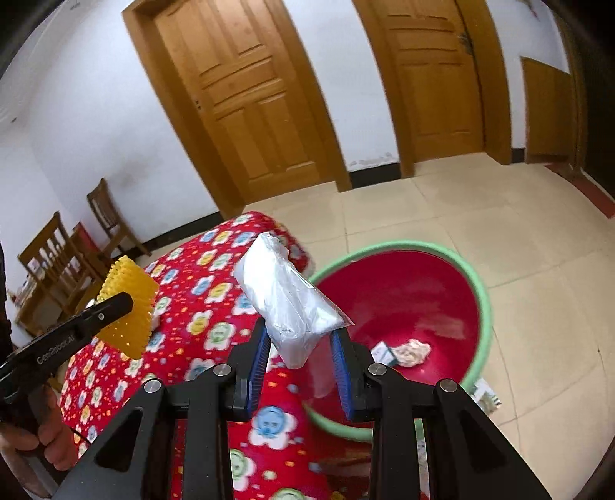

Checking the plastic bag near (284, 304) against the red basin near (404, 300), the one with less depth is the plastic bag.
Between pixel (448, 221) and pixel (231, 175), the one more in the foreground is pixel (448, 221).
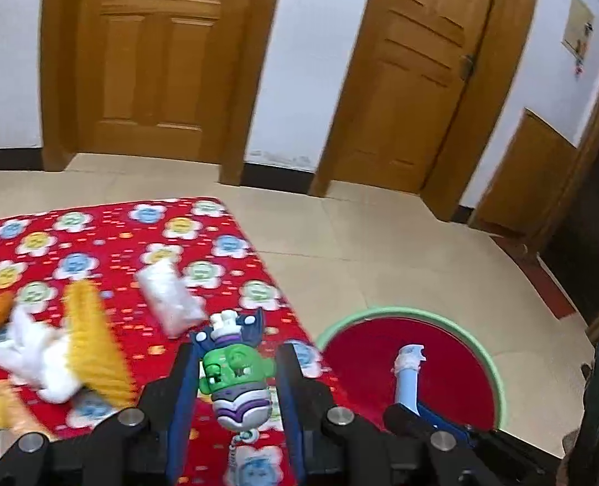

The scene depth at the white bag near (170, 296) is 24.6 cm.
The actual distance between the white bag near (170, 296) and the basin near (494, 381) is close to 36.3 cm.
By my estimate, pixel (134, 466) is 5.4 cm from the camera.
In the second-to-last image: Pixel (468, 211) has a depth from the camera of 102.2 cm.
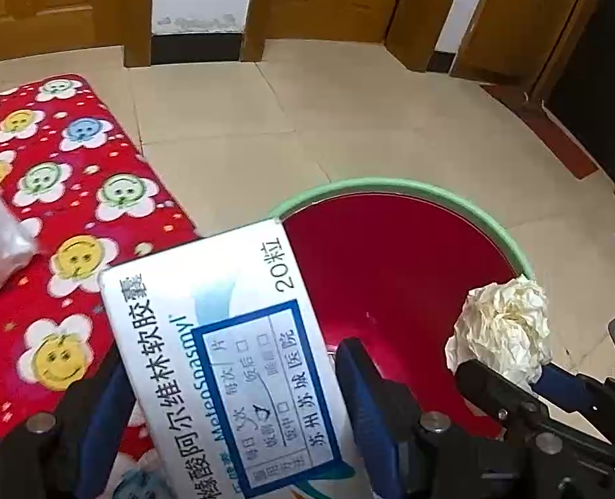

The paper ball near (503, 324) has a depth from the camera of 18.2 cm.
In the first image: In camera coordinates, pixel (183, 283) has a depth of 35.7 cm.
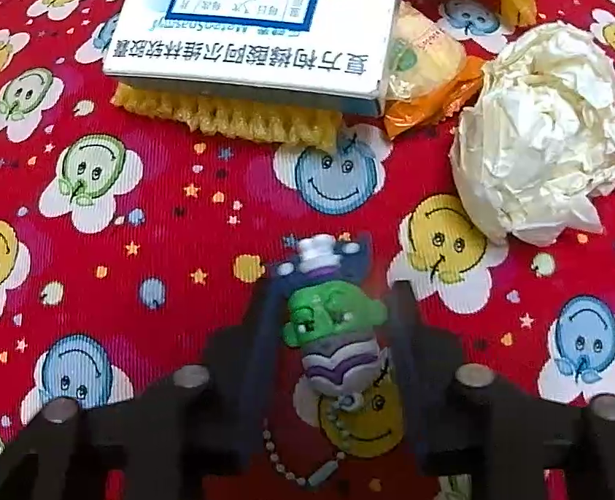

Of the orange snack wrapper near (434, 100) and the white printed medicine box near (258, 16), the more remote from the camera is the orange snack wrapper.
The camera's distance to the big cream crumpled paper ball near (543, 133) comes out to 10.4 cm.
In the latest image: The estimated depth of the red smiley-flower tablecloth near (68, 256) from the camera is 13.4 cm.
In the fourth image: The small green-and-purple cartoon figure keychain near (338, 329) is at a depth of 11.3 cm.
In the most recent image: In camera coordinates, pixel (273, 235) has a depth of 13.7 cm.
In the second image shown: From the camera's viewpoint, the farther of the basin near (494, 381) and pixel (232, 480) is the basin near (494, 381).
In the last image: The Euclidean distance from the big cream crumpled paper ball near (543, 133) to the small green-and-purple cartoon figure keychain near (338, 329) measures 7.4 cm.
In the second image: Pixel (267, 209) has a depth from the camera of 152.6 cm.
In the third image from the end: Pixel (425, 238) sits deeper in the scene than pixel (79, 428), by 160.9 cm.
